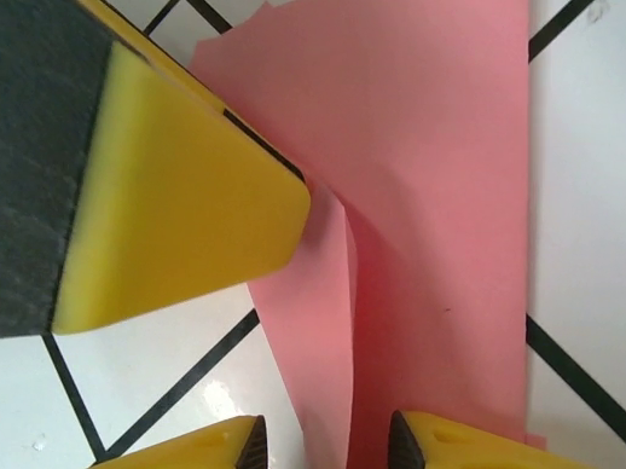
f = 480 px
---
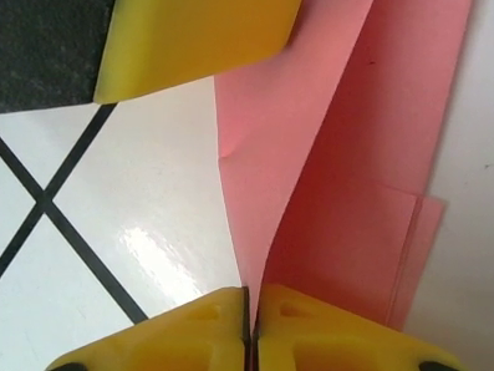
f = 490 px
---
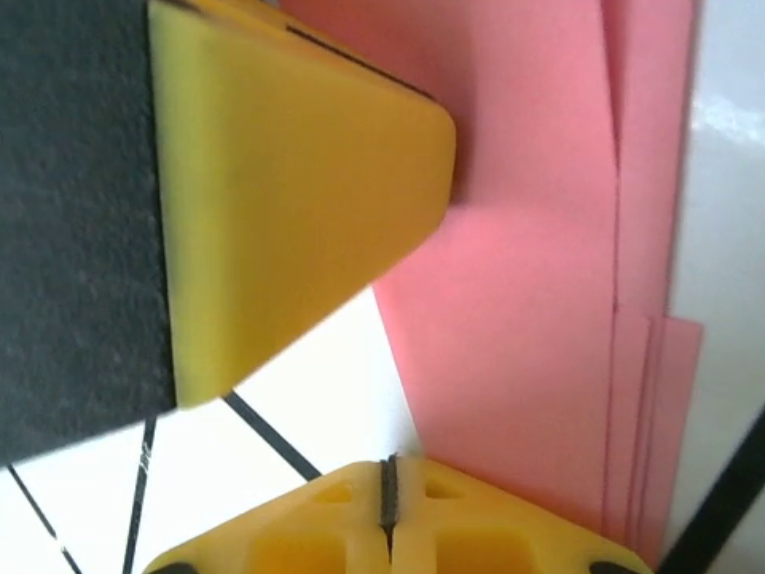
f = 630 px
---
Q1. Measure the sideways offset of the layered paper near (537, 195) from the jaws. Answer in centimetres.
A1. 1.7 centimeters right

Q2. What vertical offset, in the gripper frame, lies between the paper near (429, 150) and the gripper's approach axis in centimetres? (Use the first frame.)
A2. 4.8 centimeters up

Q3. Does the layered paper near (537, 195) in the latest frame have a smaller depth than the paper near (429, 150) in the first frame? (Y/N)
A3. Y

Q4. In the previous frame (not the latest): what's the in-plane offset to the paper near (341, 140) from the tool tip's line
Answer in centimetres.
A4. 1.7 centimeters right / 2.8 centimeters up

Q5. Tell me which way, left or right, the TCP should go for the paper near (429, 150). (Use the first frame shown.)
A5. Right

